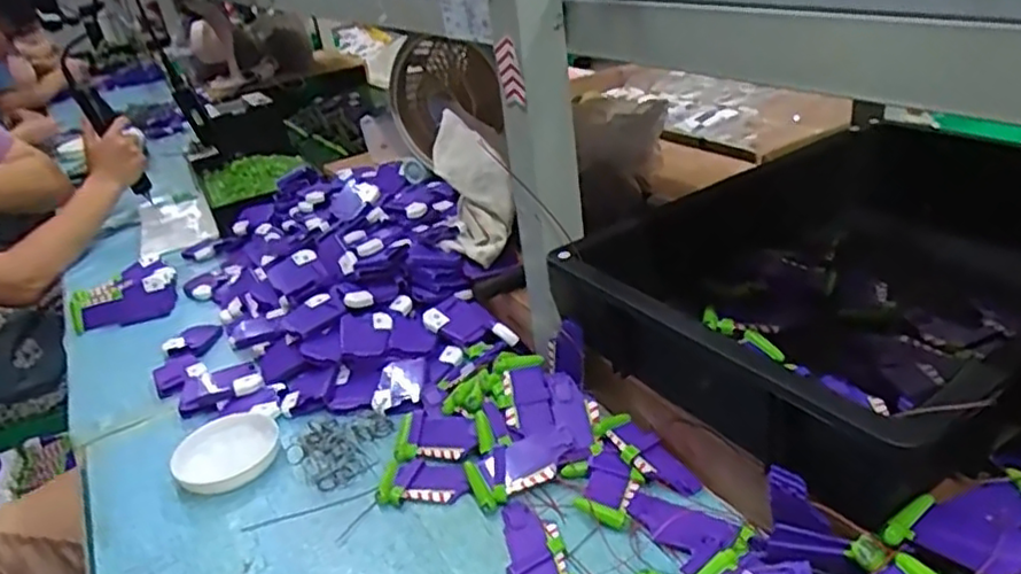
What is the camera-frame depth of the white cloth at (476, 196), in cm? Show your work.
Edges: (464, 118), (485, 267)
True size parallel to the image plane ≈ 16.7 cm
Size in the image = √((485 - 464)² + (267 - 118)²) = 150 px
Focal length ≈ 720 px
Distance = focal length × true size / size in the image = 720 × 16.7 / 150 = 80.2 cm
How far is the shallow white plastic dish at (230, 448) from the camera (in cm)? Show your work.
Edges: (174, 478), (278, 426)
True size parallel to the image plane ≈ 10.7 cm
Size in the image = √((278 - 174)² + (478 - 426)²) = 116 px
Distance = focal length × true size / size in the image = 720 × 10.7 / 116 = 66.4 cm
